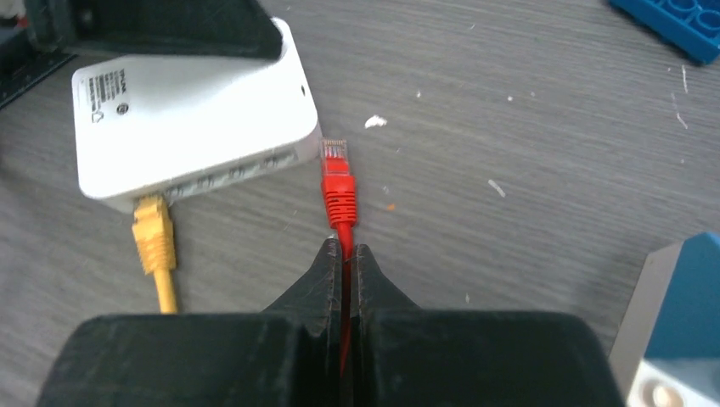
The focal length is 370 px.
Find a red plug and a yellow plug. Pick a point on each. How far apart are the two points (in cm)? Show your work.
Red plug: at (338, 181), depth ≈ 15.5 cm
Yellow plug: at (154, 224), depth ≈ 15.4 cm
Gap in the image plane ≈ 8.0 cm
Depth gap = 15.5 - 15.4 = 0.1 cm
Total distance = √(gap in the image plane² + depth gap²) = √(8.0² + 0.1²) = 8.0 cm
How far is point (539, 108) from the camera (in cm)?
17.8
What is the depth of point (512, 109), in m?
0.18
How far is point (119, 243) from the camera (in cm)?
16.4
